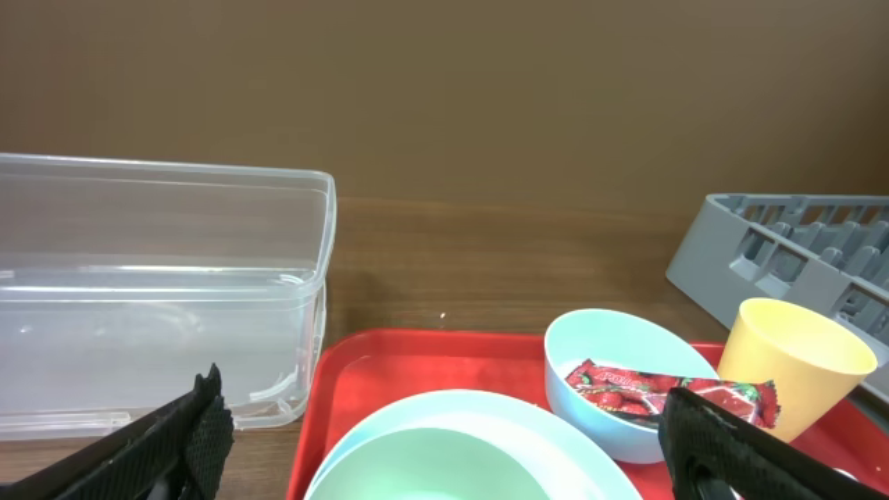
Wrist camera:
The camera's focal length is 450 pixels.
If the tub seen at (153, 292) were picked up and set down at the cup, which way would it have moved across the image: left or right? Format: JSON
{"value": "right"}

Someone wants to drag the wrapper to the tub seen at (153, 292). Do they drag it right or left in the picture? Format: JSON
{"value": "left"}

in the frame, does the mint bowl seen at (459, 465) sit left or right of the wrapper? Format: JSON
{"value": "left"}

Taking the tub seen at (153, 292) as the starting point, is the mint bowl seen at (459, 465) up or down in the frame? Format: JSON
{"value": "down"}

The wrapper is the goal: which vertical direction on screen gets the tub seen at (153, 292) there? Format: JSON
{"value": "down"}

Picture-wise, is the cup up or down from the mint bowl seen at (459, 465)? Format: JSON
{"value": "up"}

